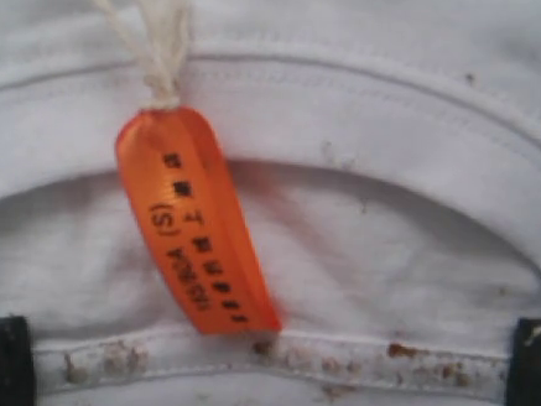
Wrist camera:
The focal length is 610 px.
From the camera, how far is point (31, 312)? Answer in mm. 114
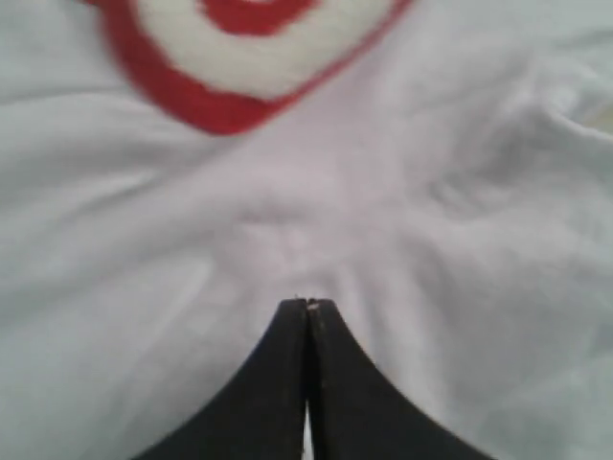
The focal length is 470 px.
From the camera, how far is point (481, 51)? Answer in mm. 161
